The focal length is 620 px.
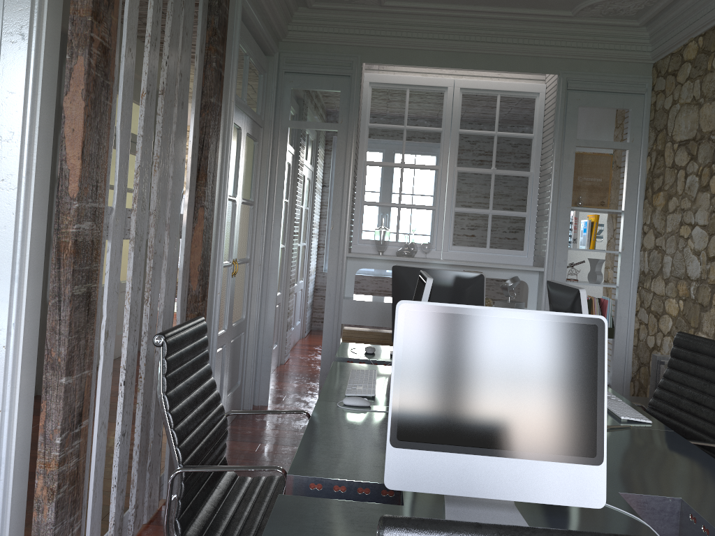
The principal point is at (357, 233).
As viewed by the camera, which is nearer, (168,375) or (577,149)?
(168,375)

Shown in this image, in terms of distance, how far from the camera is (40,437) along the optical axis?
1.83 meters

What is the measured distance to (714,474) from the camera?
182 centimetres

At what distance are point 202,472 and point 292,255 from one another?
4.28 metres

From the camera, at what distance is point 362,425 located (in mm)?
2037

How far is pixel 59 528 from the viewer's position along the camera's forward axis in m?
1.87

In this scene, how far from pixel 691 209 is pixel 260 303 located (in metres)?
2.98

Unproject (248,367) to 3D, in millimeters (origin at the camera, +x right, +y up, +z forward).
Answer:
(-809, -992, 4574)

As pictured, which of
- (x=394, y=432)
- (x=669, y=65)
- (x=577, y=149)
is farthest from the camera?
(x=577, y=149)

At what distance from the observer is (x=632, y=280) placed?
15.0ft

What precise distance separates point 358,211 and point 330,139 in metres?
3.65

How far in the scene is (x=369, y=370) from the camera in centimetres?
280

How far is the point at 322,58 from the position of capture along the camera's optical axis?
15.4 feet

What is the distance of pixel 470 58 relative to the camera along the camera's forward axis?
15.3 feet

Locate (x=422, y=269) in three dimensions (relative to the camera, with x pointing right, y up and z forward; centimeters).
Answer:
(32, -18, 308)

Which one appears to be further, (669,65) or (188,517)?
(669,65)

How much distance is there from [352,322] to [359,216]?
2.90 feet

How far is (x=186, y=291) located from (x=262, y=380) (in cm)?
187

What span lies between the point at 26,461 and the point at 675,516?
2.11 m

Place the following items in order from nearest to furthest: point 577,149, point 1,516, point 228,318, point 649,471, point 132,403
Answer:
point 649,471 → point 1,516 → point 132,403 → point 228,318 → point 577,149

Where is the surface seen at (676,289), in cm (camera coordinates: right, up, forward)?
(205, -36, 398)

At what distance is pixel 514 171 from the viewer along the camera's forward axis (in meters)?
4.97
